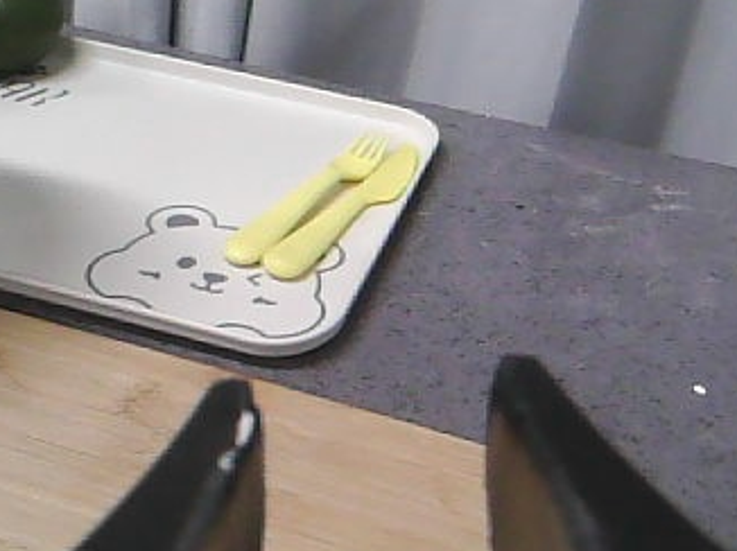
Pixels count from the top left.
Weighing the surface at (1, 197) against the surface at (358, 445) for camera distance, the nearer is the surface at (358, 445).
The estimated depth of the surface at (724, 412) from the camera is 495 millimetres.
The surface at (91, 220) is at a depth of 561 millimetres.
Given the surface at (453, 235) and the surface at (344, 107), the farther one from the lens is the surface at (344, 107).
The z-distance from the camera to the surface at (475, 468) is 422 millimetres.
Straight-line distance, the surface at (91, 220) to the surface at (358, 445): 213 millimetres.
